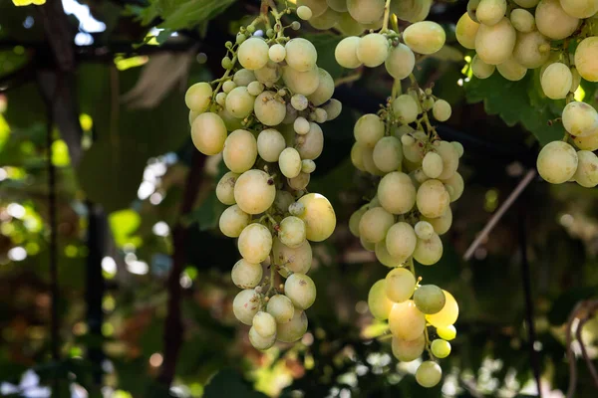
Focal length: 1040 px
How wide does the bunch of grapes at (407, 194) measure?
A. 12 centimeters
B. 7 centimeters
B.
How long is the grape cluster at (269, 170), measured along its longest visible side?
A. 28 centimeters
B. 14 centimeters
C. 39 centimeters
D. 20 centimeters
D.
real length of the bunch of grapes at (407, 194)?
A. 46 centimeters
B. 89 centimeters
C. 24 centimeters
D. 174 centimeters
C.
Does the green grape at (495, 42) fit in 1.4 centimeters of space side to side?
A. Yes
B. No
B.
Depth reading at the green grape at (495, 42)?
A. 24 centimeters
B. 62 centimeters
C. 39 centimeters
B.
